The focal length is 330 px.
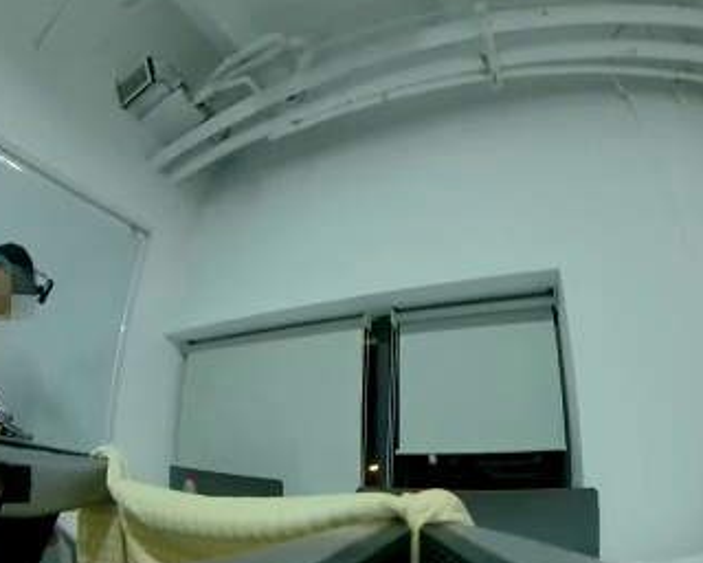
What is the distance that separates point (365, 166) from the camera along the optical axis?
1.792 meters

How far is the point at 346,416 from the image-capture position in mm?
1364

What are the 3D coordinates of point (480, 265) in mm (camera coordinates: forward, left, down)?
(1232, -489, -77)

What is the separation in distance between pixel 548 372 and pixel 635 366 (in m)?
0.344

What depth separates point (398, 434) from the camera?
4.158ft

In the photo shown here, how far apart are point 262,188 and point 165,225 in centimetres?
70.2

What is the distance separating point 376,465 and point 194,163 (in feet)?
6.882

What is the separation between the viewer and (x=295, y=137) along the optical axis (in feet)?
7.395

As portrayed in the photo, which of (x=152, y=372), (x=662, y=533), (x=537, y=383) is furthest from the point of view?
(x=152, y=372)

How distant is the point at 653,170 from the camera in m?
1.053

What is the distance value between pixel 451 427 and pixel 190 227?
2.156 meters

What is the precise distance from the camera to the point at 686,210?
923mm

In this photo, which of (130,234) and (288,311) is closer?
(288,311)

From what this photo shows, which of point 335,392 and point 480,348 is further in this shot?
point 335,392

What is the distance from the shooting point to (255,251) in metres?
1.912

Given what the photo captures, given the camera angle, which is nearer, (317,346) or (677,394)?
(677,394)

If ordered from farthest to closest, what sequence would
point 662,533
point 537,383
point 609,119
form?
point 609,119 → point 537,383 → point 662,533

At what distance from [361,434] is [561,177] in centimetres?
139.0

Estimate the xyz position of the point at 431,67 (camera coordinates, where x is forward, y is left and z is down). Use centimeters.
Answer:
(147.7, -33.0, -102.6)

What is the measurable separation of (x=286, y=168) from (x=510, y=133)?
1.313 m

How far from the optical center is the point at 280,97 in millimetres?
1708

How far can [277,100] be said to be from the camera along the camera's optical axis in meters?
1.729

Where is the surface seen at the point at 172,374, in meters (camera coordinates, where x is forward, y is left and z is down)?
(1.974, 1.136, 0.531)
